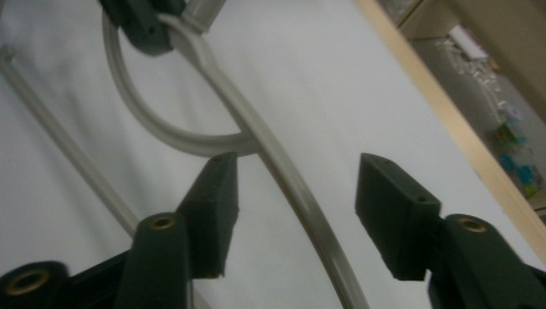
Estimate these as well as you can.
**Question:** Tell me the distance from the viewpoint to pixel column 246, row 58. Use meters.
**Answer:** 0.310

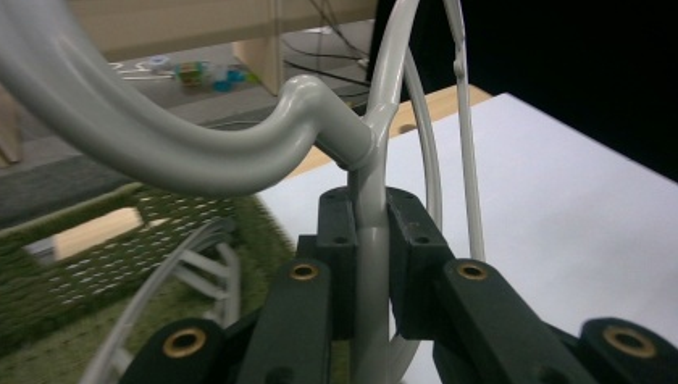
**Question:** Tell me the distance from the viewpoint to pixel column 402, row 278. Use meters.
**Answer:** 0.080

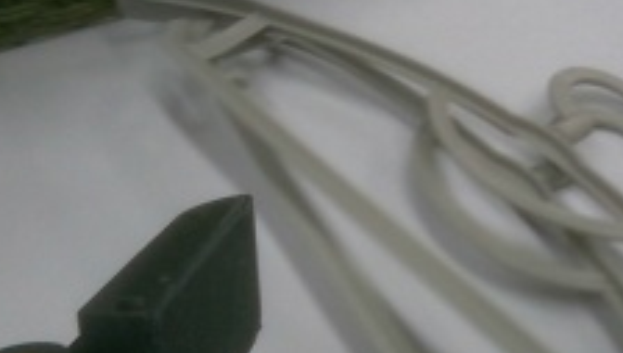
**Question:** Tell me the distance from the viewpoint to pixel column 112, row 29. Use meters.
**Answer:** 0.363

